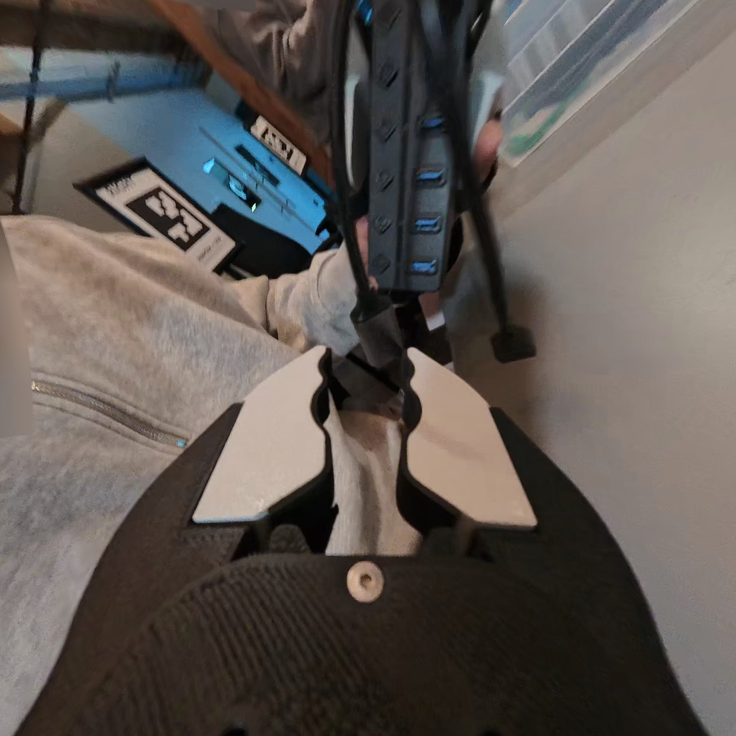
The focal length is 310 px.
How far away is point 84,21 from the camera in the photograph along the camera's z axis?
314.9cm

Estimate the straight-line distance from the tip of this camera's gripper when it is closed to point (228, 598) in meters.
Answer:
0.109

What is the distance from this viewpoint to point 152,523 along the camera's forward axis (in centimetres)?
6.2

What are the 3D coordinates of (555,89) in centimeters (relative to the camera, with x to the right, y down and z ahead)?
(17.3, -25.7, 28.5)

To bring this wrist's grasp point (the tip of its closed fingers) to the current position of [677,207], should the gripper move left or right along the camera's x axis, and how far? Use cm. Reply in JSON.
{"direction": "right", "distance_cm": 16.8}

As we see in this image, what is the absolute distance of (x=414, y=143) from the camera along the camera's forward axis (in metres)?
0.155

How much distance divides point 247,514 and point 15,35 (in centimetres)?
512.0

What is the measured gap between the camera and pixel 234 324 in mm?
289

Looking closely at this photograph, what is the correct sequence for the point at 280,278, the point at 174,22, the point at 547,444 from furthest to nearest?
the point at 174,22, the point at 280,278, the point at 547,444

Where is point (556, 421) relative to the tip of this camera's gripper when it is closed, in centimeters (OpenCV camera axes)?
(9.3, 3.3, 0.6)

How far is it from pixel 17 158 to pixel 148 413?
16.600ft

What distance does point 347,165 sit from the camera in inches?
7.27

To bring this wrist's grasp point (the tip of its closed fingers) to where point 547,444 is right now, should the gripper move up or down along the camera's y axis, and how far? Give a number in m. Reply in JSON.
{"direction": "down", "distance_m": 0.044}

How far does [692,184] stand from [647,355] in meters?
0.111

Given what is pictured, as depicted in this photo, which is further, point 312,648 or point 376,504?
point 376,504

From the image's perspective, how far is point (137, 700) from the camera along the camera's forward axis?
39 mm

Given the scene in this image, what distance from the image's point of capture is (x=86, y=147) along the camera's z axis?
10.514 ft

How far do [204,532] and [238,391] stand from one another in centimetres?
22.7

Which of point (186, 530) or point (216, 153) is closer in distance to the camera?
point (186, 530)

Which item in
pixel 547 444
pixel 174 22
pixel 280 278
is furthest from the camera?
pixel 174 22

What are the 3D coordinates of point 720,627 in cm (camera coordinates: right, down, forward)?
(10.0, 7.4, 8.7)

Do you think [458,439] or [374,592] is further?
[458,439]

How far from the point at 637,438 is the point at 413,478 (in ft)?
0.367

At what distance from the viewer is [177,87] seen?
4.340 m

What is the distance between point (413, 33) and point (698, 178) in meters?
0.167

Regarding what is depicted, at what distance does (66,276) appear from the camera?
0.245 meters

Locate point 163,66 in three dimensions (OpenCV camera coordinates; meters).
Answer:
(-2.591, -3.825, 3.912)
